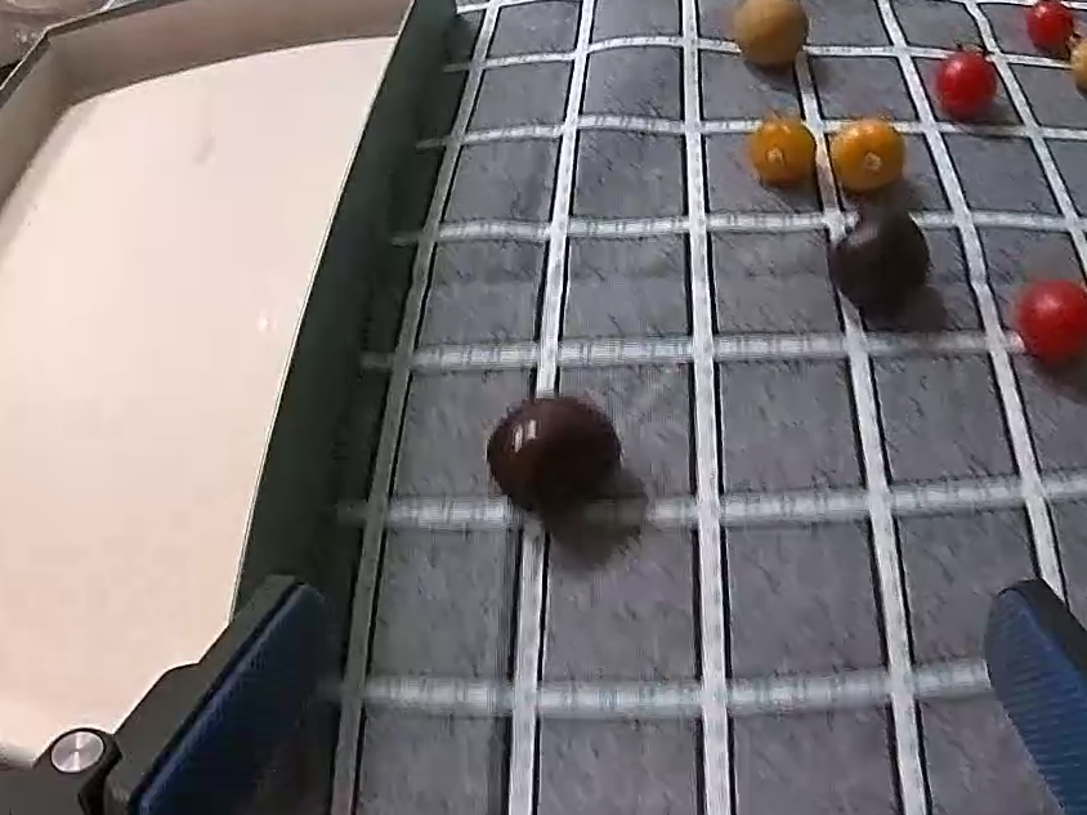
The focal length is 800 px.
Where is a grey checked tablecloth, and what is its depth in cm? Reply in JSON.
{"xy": [777, 699], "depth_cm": 15.1}
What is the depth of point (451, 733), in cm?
14.9
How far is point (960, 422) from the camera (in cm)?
18.5
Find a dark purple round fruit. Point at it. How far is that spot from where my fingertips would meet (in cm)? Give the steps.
Where the fingertips would meet: pixel (654, 562), depth ≈ 13.1 cm
Dark purple round fruit: pixel (554, 451), depth ≈ 16.6 cm
Ahead = object depth − fingertip depth = 16.6 − 13.1 = 3.5 cm
Right of the fingertips ≈ -2.1 cm
Down from the fingertips ≈ -1.5 cm
Straight-line distance = √(ahead² + right² + down²) = √(3.5² + (-2.1)² + (-1.5)²) = 4.3 cm
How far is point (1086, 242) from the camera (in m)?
0.21
